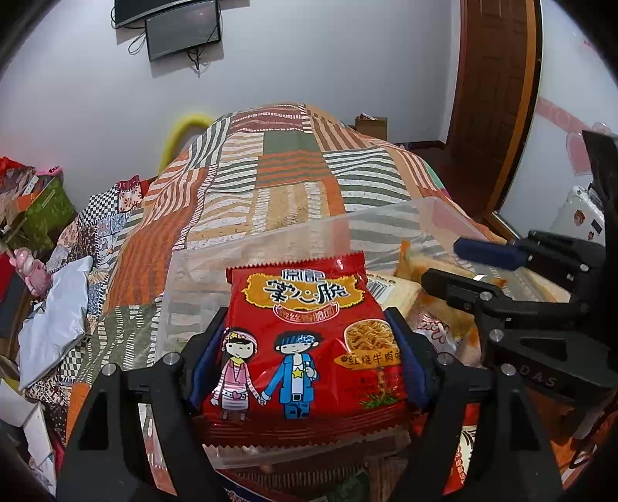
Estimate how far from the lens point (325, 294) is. Roughly 0.119 meters.
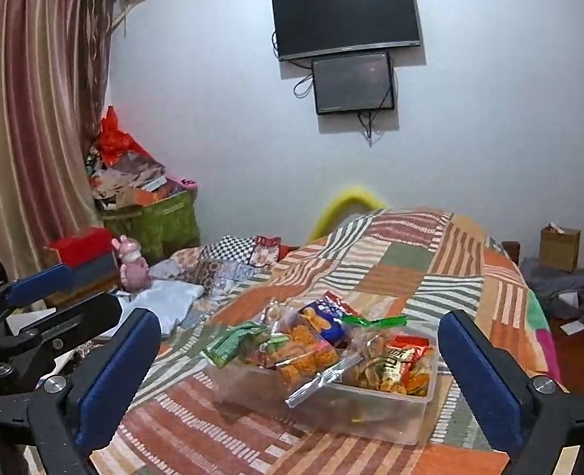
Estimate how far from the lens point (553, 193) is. Roughly 1.340 meters.
